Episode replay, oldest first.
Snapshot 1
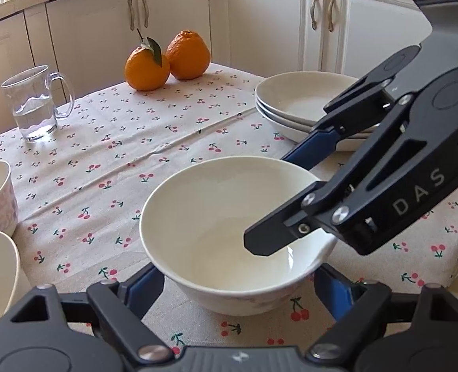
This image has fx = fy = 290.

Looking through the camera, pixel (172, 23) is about forty-six inches away.
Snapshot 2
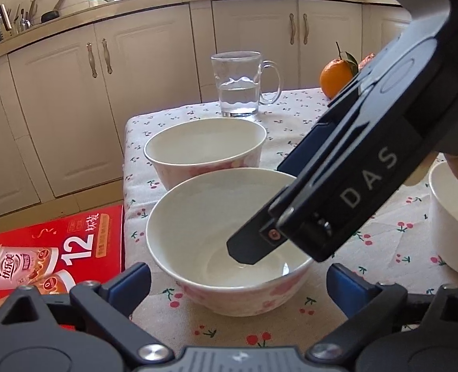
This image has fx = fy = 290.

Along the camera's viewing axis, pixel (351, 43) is forty-nine inches out.
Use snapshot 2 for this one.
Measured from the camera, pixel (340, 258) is eight inches away.
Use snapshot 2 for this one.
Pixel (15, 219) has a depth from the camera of forty-five inches.
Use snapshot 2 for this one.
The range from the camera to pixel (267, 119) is eighteen inches.
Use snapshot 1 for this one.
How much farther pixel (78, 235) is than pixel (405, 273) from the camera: two inches.
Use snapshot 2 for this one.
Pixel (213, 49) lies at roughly forty-three inches from the camera.
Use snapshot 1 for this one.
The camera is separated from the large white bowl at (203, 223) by eight inches.
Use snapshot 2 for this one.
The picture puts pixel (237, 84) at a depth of seventeen inches.
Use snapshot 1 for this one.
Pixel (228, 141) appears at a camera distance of thirteen inches.
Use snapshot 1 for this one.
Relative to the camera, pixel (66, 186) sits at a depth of eleven inches.
